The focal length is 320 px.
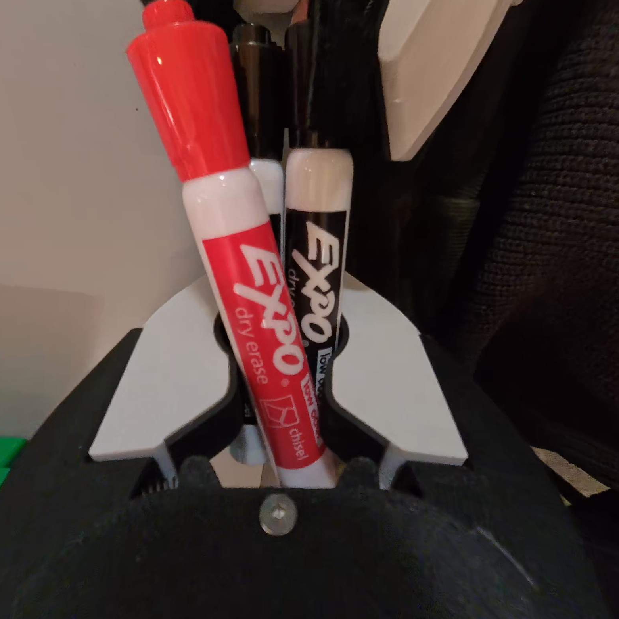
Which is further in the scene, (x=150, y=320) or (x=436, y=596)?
(x=150, y=320)

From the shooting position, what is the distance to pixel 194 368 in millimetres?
80

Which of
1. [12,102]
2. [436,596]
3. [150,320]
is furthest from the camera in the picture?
[12,102]

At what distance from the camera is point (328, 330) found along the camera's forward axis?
0.298 feet

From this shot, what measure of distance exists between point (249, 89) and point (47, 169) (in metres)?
0.127

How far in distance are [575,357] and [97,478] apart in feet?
0.724

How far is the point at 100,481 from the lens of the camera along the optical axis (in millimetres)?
56

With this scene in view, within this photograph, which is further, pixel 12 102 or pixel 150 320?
pixel 12 102

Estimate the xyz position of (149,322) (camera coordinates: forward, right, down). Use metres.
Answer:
(0.093, -0.049, 0.004)

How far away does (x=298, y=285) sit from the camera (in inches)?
3.31

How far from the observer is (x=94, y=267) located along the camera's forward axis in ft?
0.501

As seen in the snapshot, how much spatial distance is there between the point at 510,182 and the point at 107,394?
0.685 ft

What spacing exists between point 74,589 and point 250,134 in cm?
8.6

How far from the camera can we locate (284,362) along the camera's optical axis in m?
0.078

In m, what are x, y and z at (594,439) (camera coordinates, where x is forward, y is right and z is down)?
(0.203, 0.162, 0.075)

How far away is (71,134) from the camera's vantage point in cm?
13.2

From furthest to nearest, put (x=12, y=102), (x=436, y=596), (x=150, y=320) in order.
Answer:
1. (x=12, y=102)
2. (x=150, y=320)
3. (x=436, y=596)

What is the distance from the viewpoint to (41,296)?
0.495ft

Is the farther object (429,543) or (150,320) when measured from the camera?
(150,320)

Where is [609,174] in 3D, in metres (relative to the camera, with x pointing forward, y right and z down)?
(0.141, 0.122, -0.056)

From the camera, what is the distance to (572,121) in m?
0.147

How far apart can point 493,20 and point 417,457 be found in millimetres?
83

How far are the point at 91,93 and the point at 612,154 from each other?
8.73 inches
